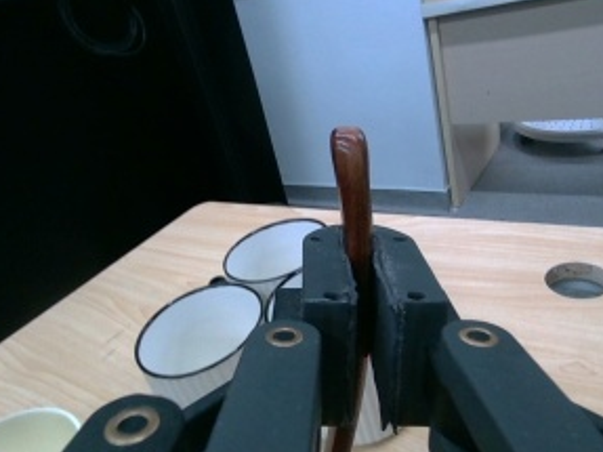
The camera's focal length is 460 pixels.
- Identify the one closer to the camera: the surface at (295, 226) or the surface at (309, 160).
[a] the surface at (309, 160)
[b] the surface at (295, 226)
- [b] the surface at (295, 226)
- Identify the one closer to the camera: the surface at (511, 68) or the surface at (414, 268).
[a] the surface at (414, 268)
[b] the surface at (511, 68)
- [a] the surface at (414, 268)
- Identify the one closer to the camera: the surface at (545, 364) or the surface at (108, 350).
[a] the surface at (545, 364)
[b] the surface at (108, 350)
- [a] the surface at (545, 364)
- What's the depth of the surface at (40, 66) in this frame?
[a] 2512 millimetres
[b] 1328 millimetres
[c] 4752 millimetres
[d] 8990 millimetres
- [b] 1328 millimetres
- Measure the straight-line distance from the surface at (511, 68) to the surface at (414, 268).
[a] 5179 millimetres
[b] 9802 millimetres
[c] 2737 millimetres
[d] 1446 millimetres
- [d] 1446 millimetres
